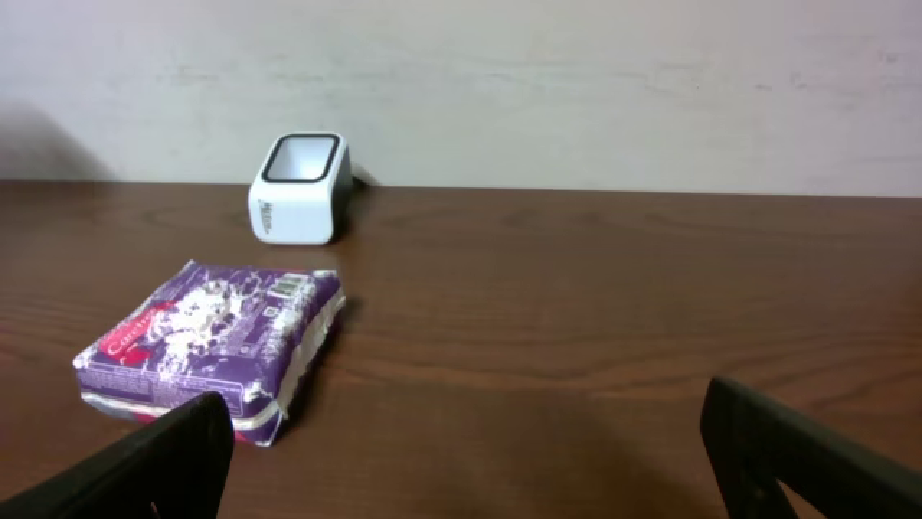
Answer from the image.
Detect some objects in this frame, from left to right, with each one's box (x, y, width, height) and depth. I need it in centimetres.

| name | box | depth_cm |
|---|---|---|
| purple plastic package | [73, 262, 271, 185] | 28.2 |
| white square device | [248, 133, 104, 112] | 46.2 |

